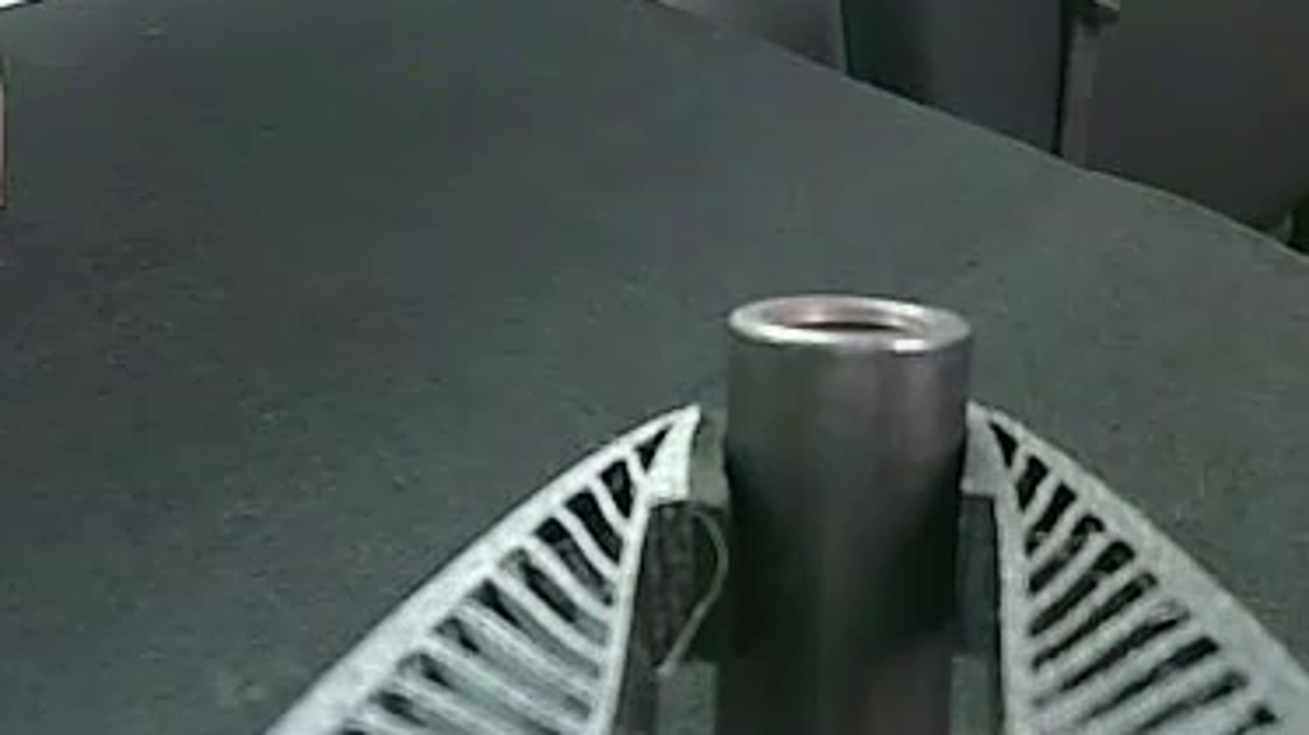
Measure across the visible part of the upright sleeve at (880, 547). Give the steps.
True size ≈ 1.8 cm
Edge pixels: (738, 546), (958, 549)
Size in the image = sqrt((958 - 738)^2 + (549 - 546)^2) = 220 px
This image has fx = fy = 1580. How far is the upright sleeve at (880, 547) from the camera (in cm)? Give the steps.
Distance from the camera = focal length * true size / size in the image = 1580 * 1.8 / 220 = 12.9 cm
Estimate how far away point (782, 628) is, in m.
0.13
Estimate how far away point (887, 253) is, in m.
0.45
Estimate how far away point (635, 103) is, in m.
0.52
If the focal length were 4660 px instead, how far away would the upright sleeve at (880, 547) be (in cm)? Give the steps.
Distance from the camera = focal length * true size / size in the image = 4660 * 1.8 / 220 = 38.1 cm
